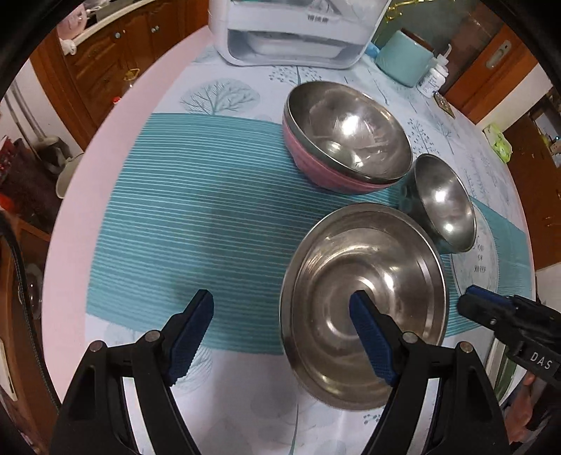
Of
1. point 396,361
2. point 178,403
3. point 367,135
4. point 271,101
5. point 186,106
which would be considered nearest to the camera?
point 396,361

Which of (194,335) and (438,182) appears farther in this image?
(438,182)

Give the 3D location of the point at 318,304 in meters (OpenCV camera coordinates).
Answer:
(0.031, 0.052, 0.162)

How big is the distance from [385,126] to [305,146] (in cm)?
10.6

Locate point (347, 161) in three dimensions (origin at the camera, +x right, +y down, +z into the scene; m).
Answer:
(0.065, -0.072, 0.189)

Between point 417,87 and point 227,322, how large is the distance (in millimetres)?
626

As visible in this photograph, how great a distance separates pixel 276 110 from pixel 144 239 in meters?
0.20

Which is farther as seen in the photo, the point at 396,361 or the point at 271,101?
the point at 271,101

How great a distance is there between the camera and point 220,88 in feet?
0.73

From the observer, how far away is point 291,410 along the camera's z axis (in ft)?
0.45

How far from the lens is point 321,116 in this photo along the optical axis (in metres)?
0.17

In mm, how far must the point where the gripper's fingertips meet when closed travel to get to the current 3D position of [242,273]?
45

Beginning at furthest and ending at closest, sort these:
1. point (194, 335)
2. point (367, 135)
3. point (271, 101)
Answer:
point (271, 101)
point (367, 135)
point (194, 335)

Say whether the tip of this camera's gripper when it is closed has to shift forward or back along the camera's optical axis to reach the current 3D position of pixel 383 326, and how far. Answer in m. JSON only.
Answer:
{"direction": "back", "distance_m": 0.051}

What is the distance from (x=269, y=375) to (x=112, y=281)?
0.497 feet

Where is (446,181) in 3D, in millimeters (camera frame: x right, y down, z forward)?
(194, -65, 188)

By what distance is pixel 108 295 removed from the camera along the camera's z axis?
0.445ft

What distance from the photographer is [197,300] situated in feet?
0.32

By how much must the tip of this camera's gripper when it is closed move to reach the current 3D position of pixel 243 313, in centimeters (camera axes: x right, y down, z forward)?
(-2.7, 2.3, 2.6)

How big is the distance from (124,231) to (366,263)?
21.3 cm

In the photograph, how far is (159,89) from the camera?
208 millimetres

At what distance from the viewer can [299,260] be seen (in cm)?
12.5

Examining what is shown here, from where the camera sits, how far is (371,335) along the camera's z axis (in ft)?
0.27

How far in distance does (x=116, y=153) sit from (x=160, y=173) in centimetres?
7.3

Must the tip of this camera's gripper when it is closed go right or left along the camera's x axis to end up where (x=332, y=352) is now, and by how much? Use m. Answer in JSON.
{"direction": "right", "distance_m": 0.043}

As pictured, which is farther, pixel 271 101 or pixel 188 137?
pixel 271 101

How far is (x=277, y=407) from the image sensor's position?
136 mm
